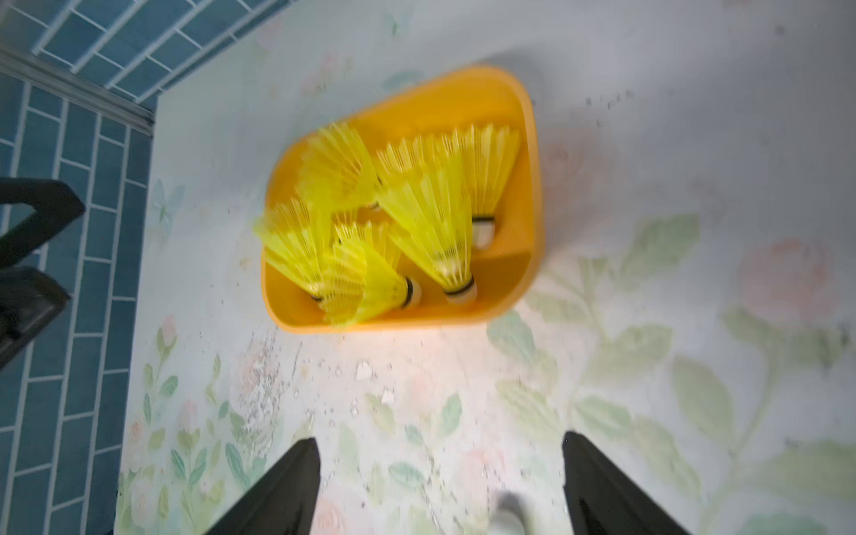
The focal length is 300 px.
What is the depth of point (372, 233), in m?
0.24
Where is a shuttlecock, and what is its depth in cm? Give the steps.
Position in the image: (426, 203)
Edges: (395, 242), (471, 227)
Size in the image = √((471 − 395)² + (242 − 227)²) = 77 px
Real size ≈ 5.4 cm
Depth = focal length × real size / size in the image = 300 × 5.4 / 77 = 21.0 cm
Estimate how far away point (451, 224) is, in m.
0.20
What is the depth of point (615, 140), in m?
0.23
